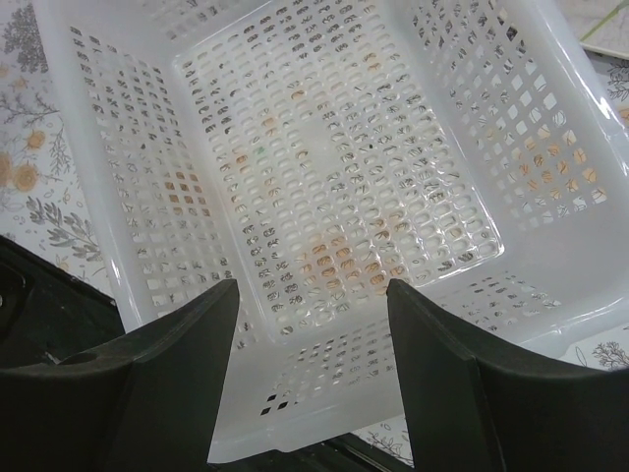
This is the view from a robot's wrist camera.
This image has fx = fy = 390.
Does the point at (411, 270) lie beyond 17 cm of the camera? True or false?
Answer:
True
what depth is the point at (221, 101) at
A rough figure will do.
Answer:
33 cm
For this image, determine the depth of the point at (248, 34). A rough figure will do.
Answer:
34 cm
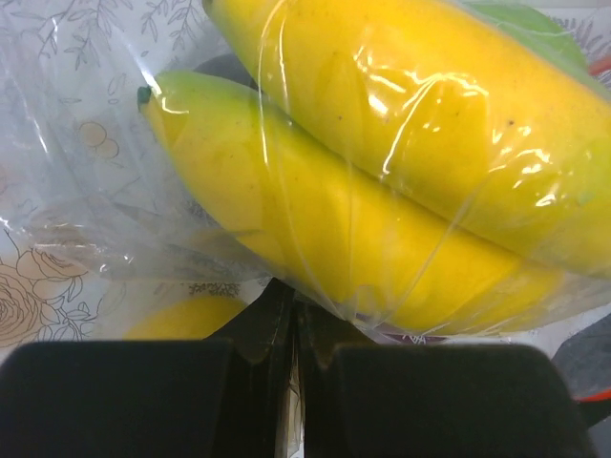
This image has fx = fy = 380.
Does the point at (229, 382) lie beyond 2 cm of the camera? True or false?
Answer:
True
what depth is the point at (410, 239) at
A rough figure will do.
Answer:
8 cm
For this image, determine the depth of the point at (37, 197). A rough figure will do.
Answer:
15 cm
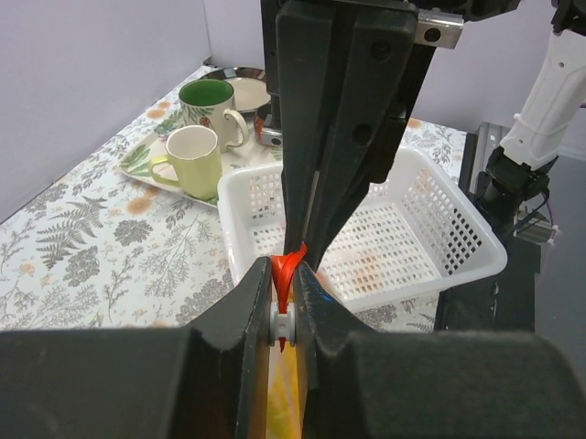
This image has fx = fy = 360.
Does the point at (489, 317) lie beyond 100 cm of the camera? True or false?
Answer:
False
what depth is the point at (197, 97) at
A rough figure will do.
Answer:
69 cm
For this image, determine the depth of the point at (536, 123). A rough figure will do.
Answer:
48 cm
